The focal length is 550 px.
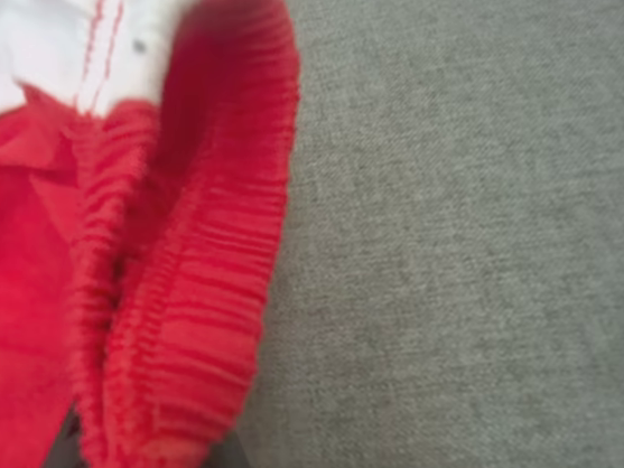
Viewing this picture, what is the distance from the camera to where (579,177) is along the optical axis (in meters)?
0.102

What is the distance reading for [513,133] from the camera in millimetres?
108

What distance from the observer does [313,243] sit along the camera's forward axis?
103 millimetres

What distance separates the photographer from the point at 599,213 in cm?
9.8

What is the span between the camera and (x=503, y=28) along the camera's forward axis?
121mm

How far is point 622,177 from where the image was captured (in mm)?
101

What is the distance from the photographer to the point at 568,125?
0.107 metres

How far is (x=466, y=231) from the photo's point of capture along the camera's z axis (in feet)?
0.326

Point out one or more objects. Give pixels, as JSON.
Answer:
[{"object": "gathered waistband", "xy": [187, 262]}]
